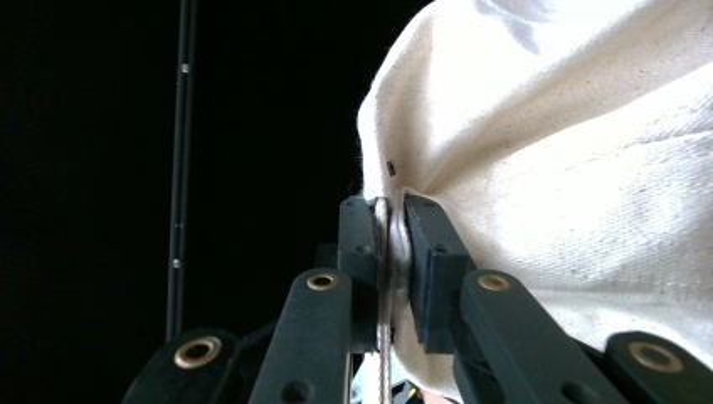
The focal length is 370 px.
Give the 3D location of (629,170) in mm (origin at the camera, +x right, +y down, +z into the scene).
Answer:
(93, -10, 123)

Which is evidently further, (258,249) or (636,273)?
(258,249)

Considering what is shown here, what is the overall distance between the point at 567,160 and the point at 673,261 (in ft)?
0.150

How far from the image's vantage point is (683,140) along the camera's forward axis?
11.4 cm

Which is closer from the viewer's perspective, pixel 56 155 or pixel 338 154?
pixel 56 155

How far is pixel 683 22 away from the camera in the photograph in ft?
0.375

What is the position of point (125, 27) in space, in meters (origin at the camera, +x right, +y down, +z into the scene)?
(-0.606, -0.457, 0.953)

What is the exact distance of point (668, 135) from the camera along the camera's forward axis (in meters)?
0.116

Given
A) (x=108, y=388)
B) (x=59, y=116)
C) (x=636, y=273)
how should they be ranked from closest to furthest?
(x=636, y=273) → (x=59, y=116) → (x=108, y=388)

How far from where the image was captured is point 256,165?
3.703 feet

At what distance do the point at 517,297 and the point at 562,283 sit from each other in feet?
0.228

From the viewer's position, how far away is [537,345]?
5.8 centimetres

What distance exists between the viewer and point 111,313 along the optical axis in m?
1.024

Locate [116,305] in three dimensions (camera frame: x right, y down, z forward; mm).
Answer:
(-675, 294, 1026)

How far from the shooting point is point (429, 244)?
82 mm

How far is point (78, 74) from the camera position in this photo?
92.9cm

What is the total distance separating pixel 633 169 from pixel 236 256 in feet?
3.702

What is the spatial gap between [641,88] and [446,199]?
0.258 ft

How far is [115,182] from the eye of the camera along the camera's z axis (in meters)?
0.986

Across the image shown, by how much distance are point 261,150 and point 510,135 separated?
1.050 m

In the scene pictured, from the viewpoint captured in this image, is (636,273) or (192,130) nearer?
(636,273)

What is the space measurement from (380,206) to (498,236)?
2.35 inches

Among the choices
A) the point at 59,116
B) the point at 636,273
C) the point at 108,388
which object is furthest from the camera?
the point at 108,388
